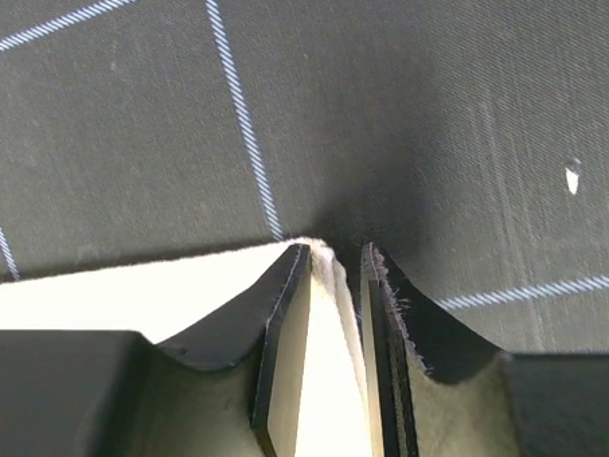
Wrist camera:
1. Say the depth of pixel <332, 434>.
6.8 in.
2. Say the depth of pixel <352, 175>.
5.8 in.
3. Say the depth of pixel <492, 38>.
4.9 in.
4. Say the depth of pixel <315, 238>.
6.2 in.
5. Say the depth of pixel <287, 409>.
3.8 in.
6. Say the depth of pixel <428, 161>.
5.5 in.
